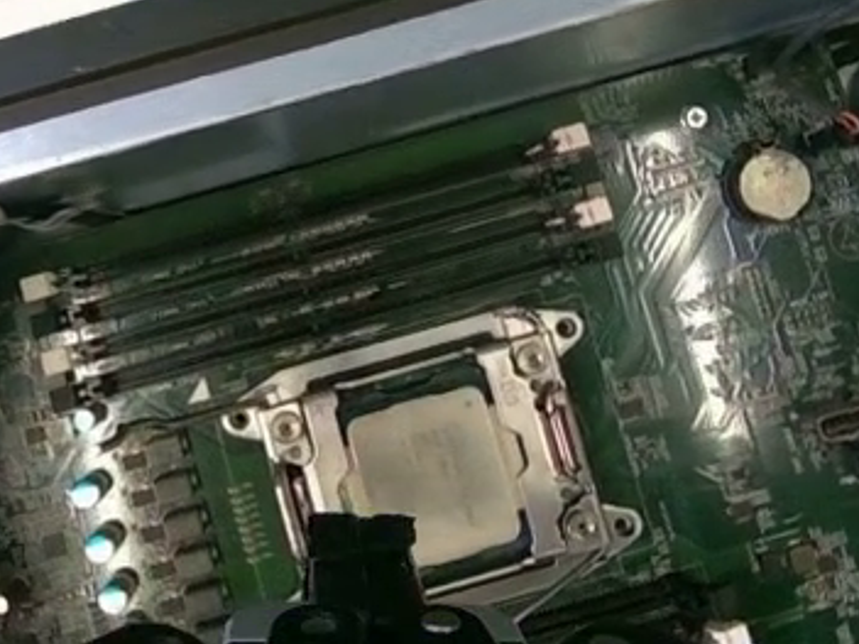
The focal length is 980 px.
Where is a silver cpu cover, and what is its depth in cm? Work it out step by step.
Position in the image: (444, 424)
Endpoints: (288, 517), (579, 433)
Apparent size = sqrt((579 - 288)^2 + (517 - 433)^2) = 303 px
Real size: about 8.2 cm
Distance from the camera = focal length * real size / apparent size = 980 * 8.2 / 303 = 26.5 cm
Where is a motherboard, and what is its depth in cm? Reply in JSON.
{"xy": [598, 331], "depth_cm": 27.0}
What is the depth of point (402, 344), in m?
0.269
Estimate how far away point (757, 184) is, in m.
0.267
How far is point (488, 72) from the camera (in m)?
0.219
